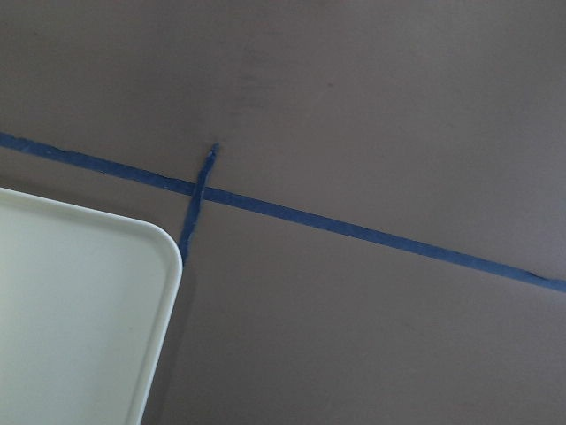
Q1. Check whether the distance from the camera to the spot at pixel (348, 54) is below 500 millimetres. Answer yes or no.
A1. yes

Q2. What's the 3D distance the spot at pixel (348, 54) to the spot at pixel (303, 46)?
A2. The distance is about 38 millimetres.

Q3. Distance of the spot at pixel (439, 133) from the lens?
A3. Depth: 346 millimetres.

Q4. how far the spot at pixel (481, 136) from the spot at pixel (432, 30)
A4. Roughly 100 millimetres.

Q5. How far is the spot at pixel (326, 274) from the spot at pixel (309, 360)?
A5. ~67 millimetres

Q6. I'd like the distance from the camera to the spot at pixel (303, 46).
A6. 331 millimetres from the camera.

